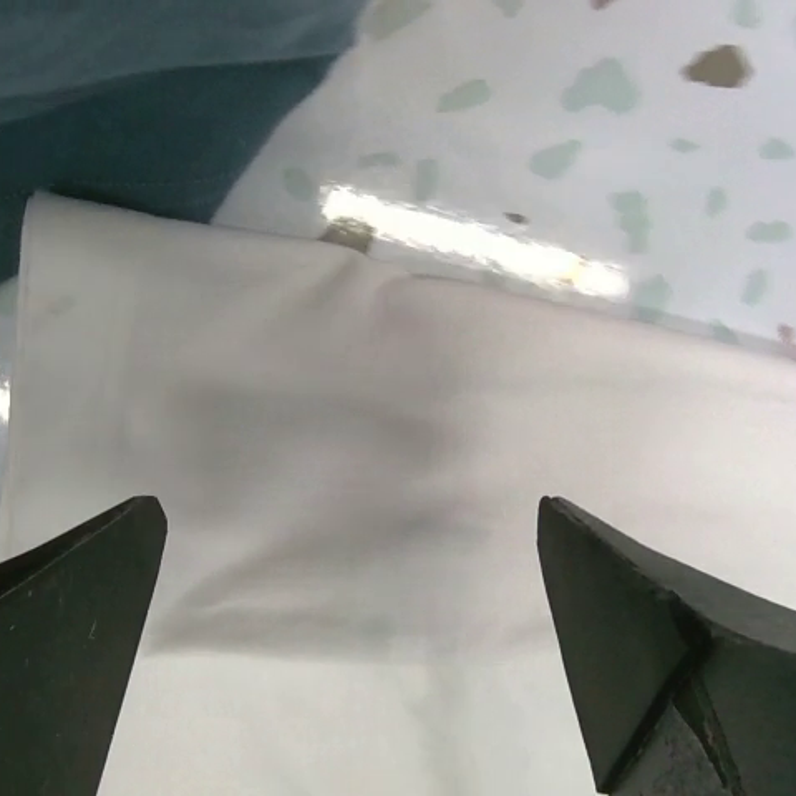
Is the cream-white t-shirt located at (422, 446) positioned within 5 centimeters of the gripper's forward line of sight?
yes
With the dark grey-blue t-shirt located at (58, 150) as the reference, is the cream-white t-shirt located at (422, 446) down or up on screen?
down
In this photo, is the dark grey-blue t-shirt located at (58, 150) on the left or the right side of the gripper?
left
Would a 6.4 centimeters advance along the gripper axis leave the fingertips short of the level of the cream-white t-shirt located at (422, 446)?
no
